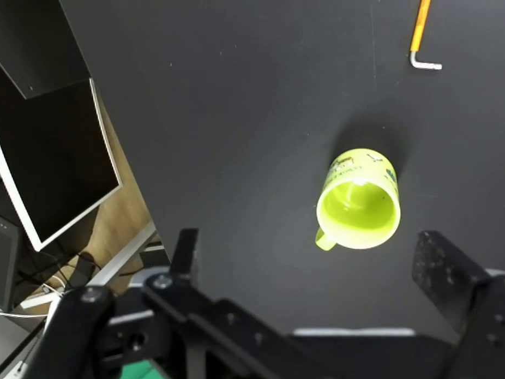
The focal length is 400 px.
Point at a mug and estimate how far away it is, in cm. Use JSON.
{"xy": [359, 210], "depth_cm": 50.7}
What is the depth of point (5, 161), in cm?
108.3
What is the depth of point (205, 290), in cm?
69.5
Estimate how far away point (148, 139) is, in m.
0.595
